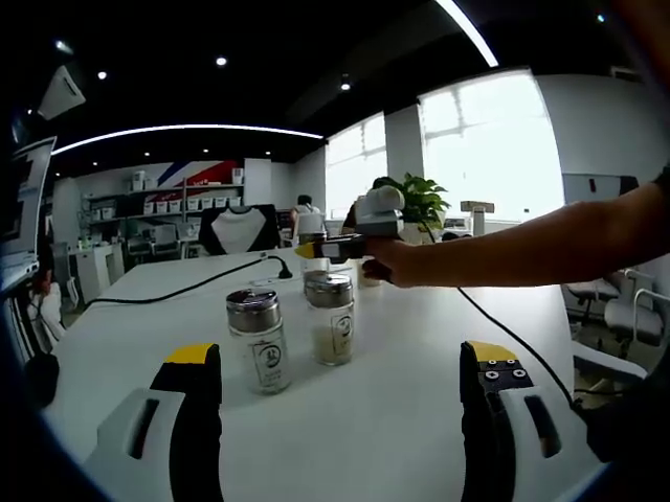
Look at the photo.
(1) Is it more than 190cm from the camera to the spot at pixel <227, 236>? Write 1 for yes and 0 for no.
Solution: 0
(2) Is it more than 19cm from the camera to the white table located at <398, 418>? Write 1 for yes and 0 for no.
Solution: 0
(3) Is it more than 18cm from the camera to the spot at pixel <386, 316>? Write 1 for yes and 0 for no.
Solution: 1
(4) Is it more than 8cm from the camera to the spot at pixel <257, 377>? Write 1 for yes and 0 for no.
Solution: 1
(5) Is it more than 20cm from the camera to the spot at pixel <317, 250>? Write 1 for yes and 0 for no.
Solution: 1
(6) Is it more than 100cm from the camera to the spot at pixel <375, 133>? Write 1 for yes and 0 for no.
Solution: 1
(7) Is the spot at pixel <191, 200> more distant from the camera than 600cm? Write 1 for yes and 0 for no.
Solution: 0
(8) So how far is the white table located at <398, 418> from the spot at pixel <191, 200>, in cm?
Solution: 512.0cm
